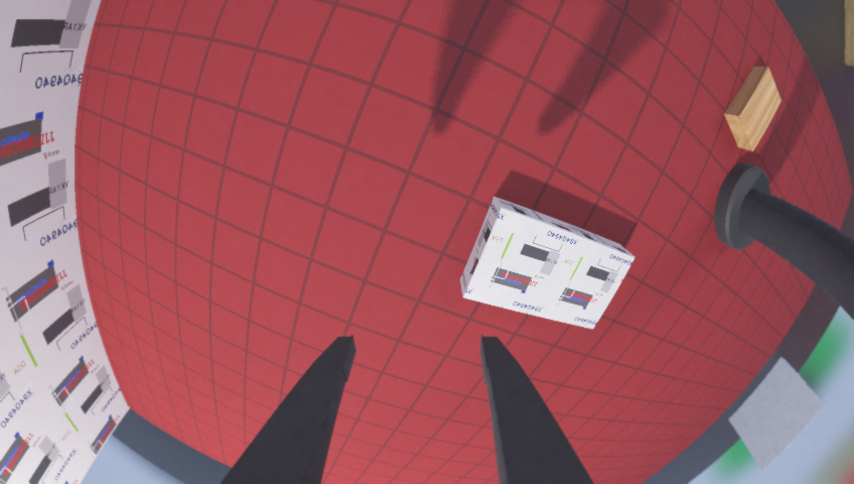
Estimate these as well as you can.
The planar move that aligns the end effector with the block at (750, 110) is twenty-nine centimetres right and fourteen centimetres up.
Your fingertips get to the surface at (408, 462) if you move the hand two centimetres left, thirty-three centimetres down and ten centimetres forward.
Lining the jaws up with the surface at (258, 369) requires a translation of eighteen centimetres left and fifteen centimetres down.
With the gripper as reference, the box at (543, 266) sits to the right.
